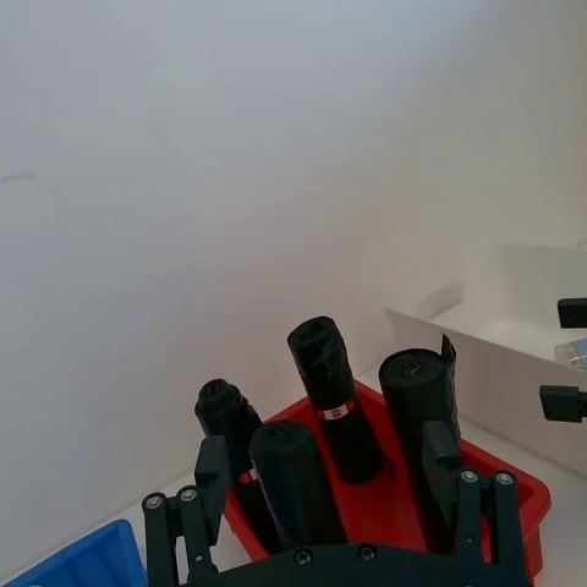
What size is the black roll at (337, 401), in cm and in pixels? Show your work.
True size ≈ 16.1 cm
Edges: (307, 320), (366, 480)
Size in pixels = sqrt((366 - 307)^2 + (480 - 320)^2) = 171 px
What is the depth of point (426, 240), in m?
0.650
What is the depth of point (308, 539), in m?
0.289
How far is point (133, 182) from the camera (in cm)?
46.3
